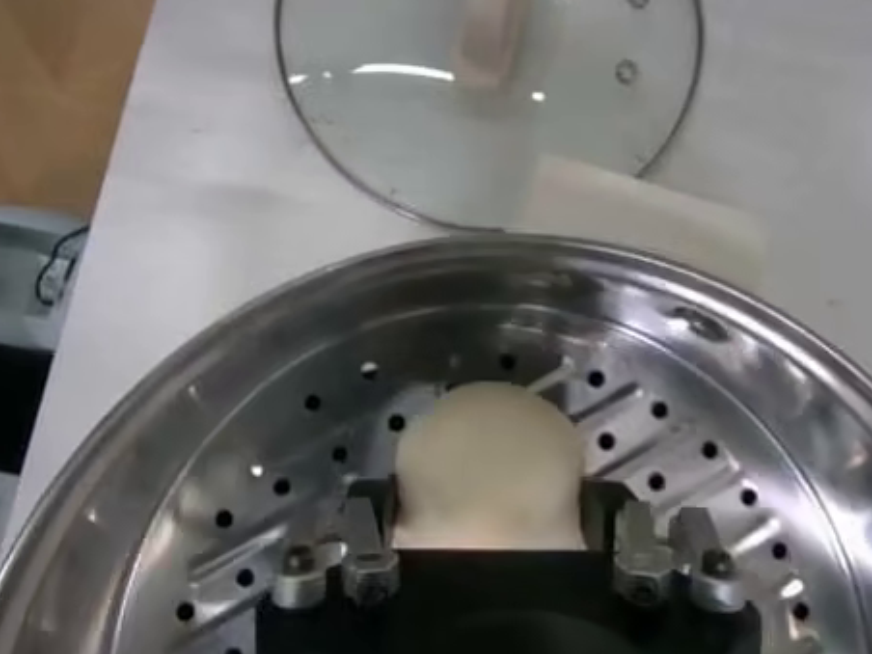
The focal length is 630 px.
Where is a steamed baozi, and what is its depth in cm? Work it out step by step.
Pixel: (489, 456)
Edge pixels: (396, 465), (583, 465)
Apparent span = 583 − 396 = 187 px
Actual span ≈ 7.0 cm
Distance from the camera = focal length × actual span ÷ apparent span = 630 × 7.0 ÷ 187 = 23.6 cm
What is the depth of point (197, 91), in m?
0.414
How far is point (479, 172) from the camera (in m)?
0.407
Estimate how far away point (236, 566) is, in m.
0.234
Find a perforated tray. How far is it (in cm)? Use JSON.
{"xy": [238, 541], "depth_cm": 23.6}
